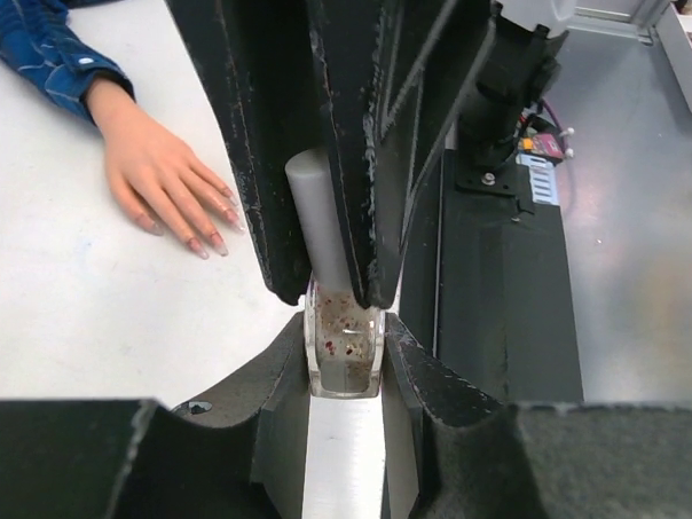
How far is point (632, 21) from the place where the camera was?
0.68 metres

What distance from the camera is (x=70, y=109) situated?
0.48m

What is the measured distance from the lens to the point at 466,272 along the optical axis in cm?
43.5

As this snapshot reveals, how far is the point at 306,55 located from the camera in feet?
0.34

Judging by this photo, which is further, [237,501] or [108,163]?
[108,163]

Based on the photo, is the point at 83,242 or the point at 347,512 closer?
the point at 347,512

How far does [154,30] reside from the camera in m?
0.60

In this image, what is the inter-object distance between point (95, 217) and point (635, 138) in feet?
2.06

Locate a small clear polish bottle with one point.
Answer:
[347,352]

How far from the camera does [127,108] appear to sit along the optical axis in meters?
0.47

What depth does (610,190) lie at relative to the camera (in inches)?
20.00

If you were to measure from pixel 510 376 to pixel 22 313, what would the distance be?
0.42m

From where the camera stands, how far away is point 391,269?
0.334 ft

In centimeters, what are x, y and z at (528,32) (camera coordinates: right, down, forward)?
(16.2, -20.1, 39.7)

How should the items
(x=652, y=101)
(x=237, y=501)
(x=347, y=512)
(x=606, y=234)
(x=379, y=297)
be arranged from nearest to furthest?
(x=237, y=501)
(x=379, y=297)
(x=347, y=512)
(x=606, y=234)
(x=652, y=101)

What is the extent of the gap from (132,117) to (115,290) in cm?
18.1

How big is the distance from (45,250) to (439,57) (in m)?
0.43

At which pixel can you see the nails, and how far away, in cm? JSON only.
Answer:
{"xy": [201, 250], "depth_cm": 42.5}

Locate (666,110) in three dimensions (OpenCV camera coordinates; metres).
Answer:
(0.424, -0.197, 0.588)
